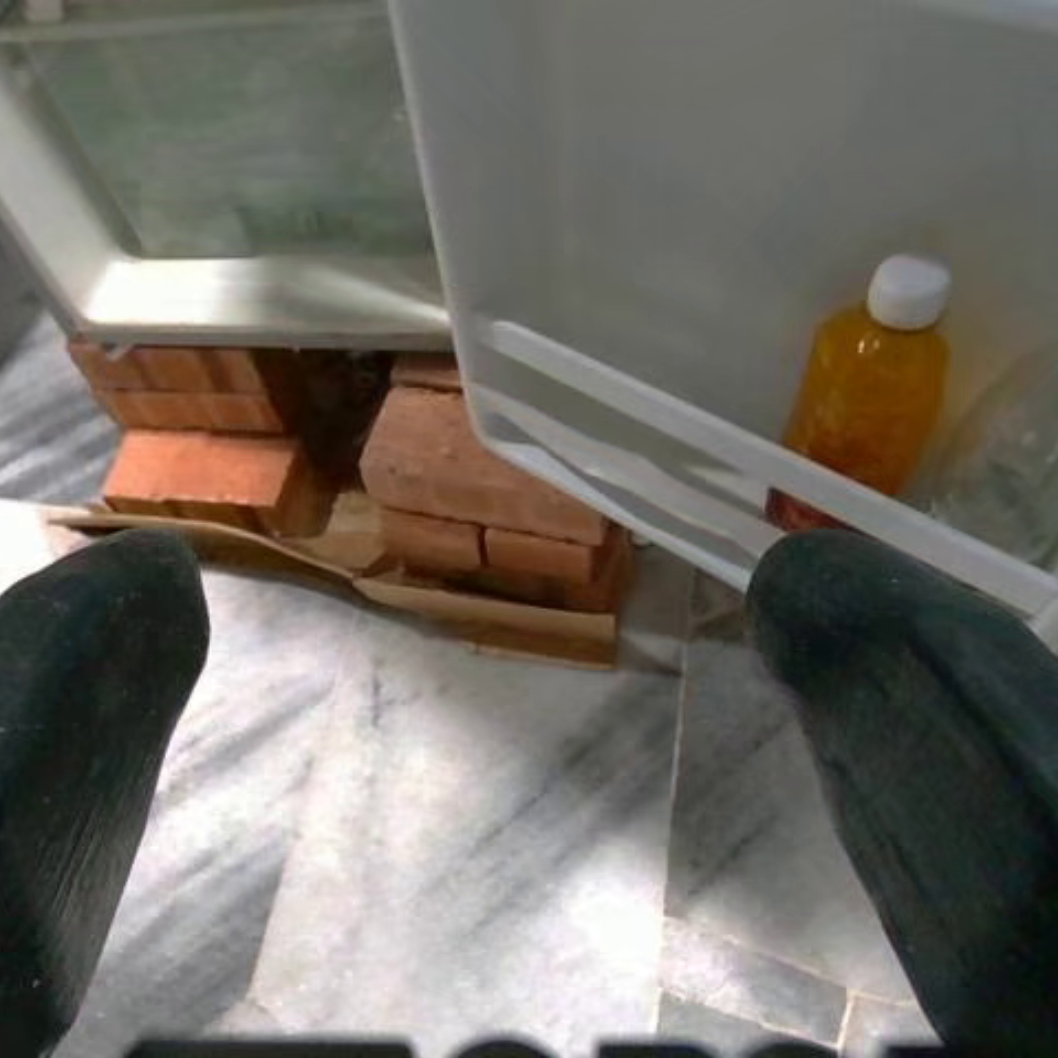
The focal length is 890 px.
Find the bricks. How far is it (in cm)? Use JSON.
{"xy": [479, 472], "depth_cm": 72.4}
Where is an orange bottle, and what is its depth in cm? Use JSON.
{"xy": [865, 386], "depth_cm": 39.5}
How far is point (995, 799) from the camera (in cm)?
6.3
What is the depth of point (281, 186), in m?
0.759
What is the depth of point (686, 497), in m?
0.500
